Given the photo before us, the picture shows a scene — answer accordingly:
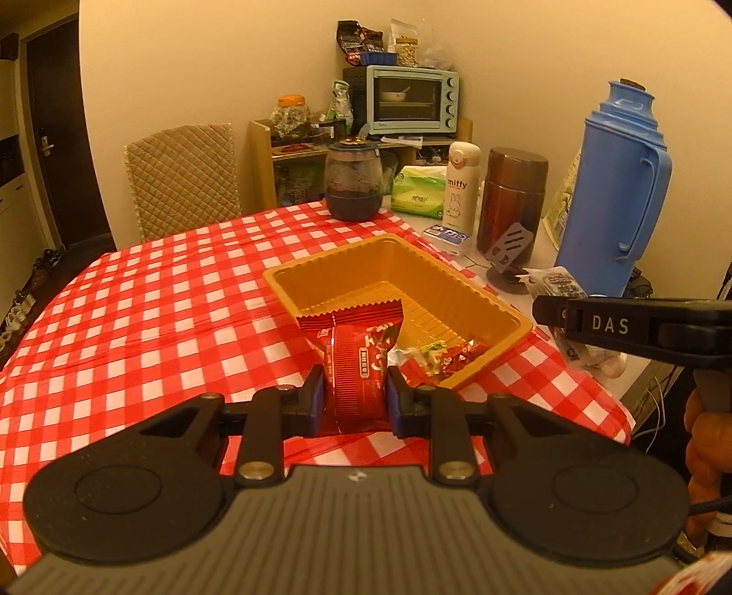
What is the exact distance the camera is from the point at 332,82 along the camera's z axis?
134.3cm

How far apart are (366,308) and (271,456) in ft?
0.316

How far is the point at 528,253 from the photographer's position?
0.565 meters

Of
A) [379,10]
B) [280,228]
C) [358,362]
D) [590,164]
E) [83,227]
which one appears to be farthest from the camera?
[83,227]

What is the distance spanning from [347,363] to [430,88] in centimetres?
146.2

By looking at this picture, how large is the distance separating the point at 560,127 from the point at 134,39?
65.53 inches

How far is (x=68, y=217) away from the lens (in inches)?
87.63

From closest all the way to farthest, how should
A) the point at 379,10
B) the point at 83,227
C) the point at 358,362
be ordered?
the point at 358,362
the point at 379,10
the point at 83,227

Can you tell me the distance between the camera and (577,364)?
0.160 meters

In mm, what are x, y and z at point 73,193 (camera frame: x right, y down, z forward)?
(-2503, -843, 2152)

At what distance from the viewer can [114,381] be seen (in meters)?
0.343

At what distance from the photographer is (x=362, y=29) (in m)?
1.238

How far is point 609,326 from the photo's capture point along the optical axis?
0.347 feet

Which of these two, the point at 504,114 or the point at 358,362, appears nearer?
the point at 358,362

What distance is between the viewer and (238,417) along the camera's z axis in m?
0.092

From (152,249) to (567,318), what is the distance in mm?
739

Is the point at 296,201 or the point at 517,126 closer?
the point at 517,126

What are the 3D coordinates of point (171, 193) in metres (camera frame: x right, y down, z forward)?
(-0.691, -0.358, 1.109)

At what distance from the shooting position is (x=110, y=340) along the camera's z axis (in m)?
0.400

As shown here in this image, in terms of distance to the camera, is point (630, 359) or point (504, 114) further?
point (504, 114)

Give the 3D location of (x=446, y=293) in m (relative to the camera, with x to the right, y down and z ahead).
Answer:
(0.116, 0.006, 0.432)

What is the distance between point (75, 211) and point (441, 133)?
302.7 centimetres

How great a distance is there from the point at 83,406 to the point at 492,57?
1568 mm
